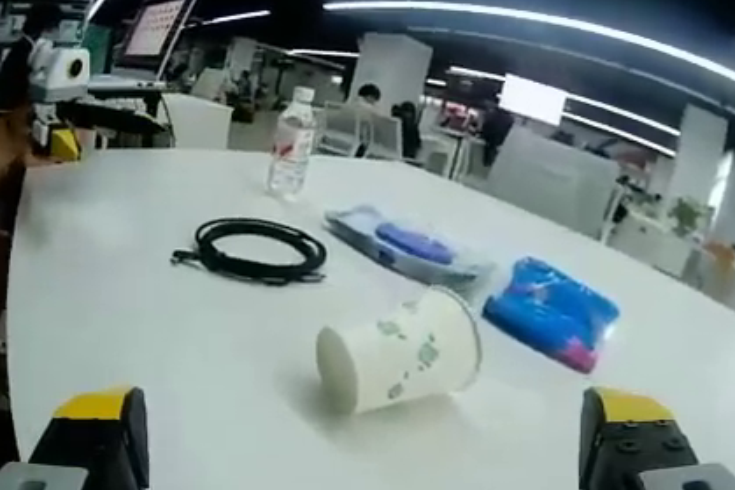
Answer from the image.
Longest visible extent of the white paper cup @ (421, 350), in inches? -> 3.9
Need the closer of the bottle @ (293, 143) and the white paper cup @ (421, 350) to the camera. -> white paper cup
